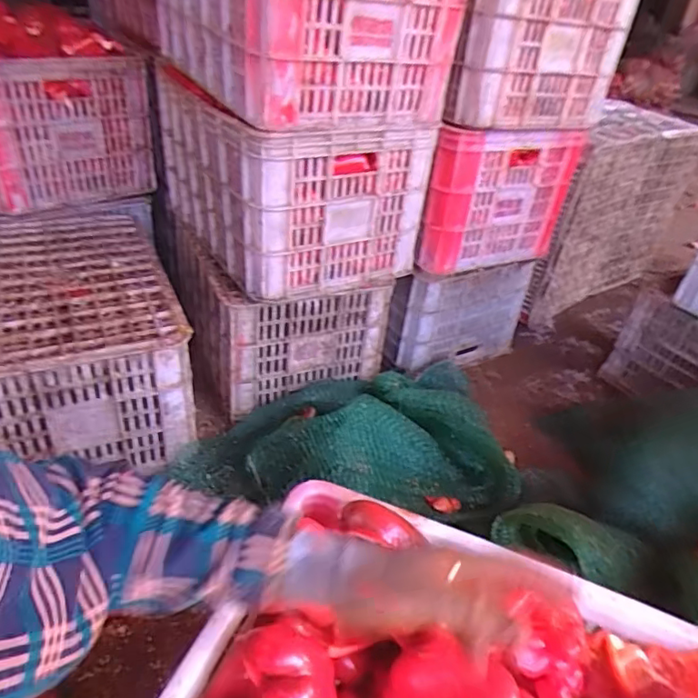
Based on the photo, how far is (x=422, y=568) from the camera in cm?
33.1

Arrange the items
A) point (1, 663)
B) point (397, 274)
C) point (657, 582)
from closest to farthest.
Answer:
point (1, 663) < point (657, 582) < point (397, 274)

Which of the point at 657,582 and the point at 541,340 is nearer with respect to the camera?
the point at 657,582

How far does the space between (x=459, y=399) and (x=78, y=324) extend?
0.702 m

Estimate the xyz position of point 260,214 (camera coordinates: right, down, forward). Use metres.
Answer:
(-0.136, -0.205, 0.842)

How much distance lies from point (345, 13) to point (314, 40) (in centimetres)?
5.7

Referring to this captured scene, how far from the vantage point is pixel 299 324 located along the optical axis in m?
1.035

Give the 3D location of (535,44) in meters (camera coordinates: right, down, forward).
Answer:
(0.317, -0.516, 0.933)

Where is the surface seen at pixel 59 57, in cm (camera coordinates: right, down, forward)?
(-49.4, -49.8, 94.0)

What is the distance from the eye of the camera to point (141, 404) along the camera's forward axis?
87.9cm

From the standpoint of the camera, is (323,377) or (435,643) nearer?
(435,643)

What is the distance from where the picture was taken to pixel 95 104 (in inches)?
40.21

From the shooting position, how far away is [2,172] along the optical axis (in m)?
1.008

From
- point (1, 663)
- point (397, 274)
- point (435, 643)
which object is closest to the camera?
point (1, 663)

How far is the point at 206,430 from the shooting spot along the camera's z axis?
1090 mm

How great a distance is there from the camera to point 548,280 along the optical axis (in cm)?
150.0

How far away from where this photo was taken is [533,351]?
144.7cm

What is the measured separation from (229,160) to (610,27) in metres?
0.743

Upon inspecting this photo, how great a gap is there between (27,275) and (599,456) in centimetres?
105.9

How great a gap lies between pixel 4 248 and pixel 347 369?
67.2 centimetres

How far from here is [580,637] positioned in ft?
1.664

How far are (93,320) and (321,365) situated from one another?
437 mm

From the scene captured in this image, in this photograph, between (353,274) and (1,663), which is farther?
(353,274)
